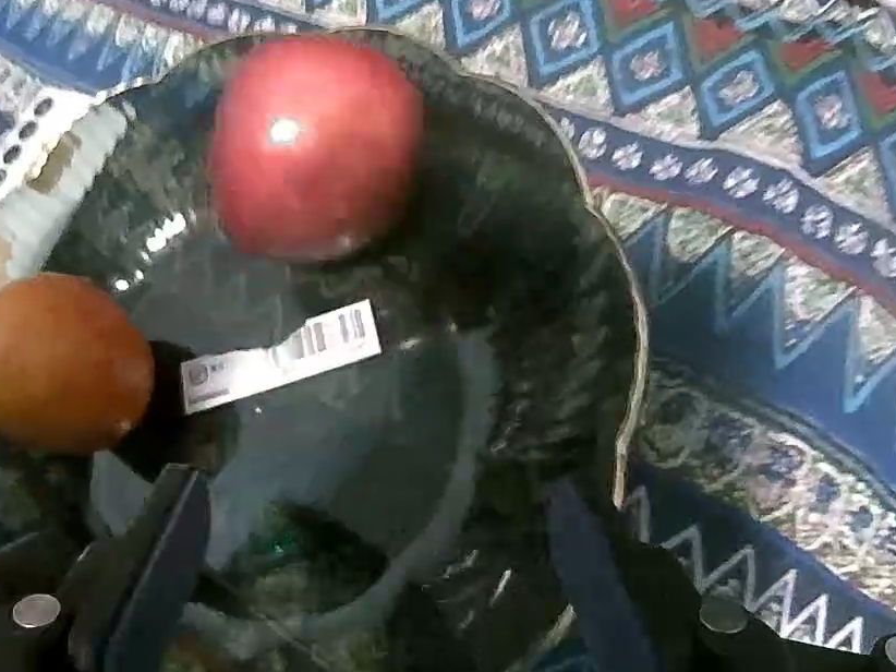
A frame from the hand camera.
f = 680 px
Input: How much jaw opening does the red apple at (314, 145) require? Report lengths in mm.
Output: Roughly 60mm.
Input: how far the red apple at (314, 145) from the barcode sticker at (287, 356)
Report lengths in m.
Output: It's about 0.081m.
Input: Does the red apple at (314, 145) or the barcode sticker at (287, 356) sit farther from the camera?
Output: The barcode sticker is deeper.
